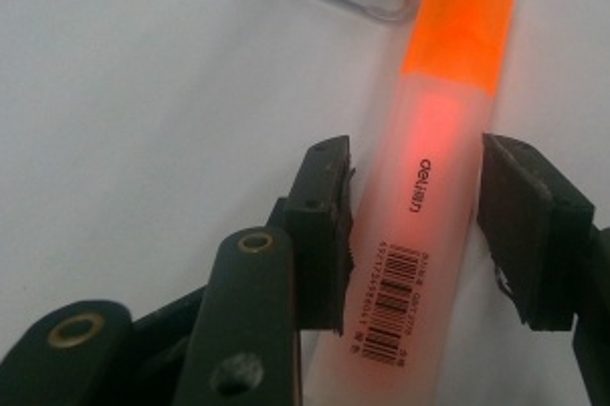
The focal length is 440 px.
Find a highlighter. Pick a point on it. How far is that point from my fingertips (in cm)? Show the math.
Where the fingertips would meet: at (410, 173), depth ~ 11.2 cm
Highlighter: at (376, 364), depth ~ 8.1 cm
Ahead = object depth - fingertip depth = 8.1 - 11.2 = -3.1 cm
Right of the fingertips ~ -0.9 cm
Down from the fingertips ~ 3.5 cm
Distance = sqrt(ahead**2 + right**2 + down**2) = sqrt((-3.1)**2 + (-0.9)**2 + 3.5**2) = 4.8 cm
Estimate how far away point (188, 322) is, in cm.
6.8
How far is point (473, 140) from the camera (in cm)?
9.5
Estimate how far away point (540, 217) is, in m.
0.071
